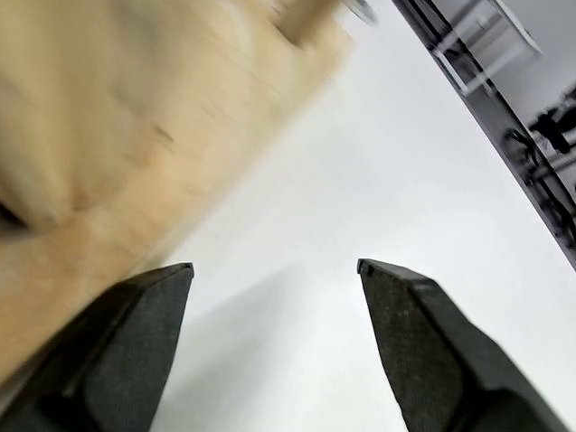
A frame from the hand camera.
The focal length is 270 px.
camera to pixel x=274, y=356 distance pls 3.8 inches
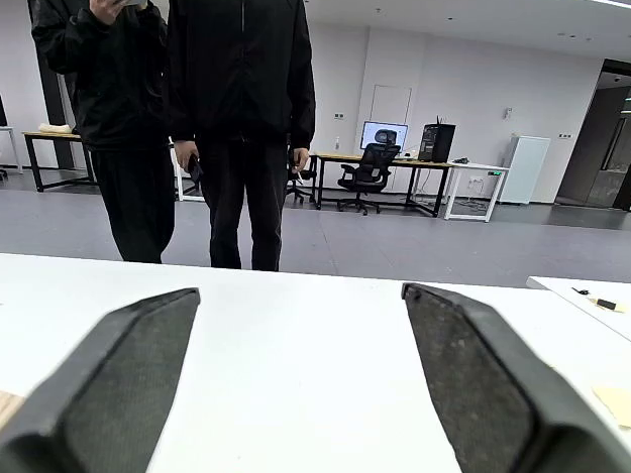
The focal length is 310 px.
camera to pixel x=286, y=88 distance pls 36.2 inches
